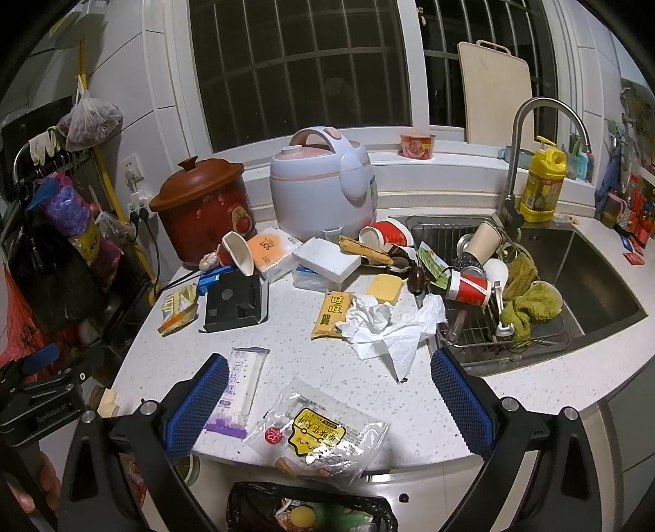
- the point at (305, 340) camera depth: 34 centimetres.
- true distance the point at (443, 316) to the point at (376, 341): 10 centimetres.
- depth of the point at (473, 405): 7 centimetres.
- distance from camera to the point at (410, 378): 28 centimetres.
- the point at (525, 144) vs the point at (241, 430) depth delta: 29 centimetres.
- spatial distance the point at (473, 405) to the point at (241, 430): 27 centimetres.
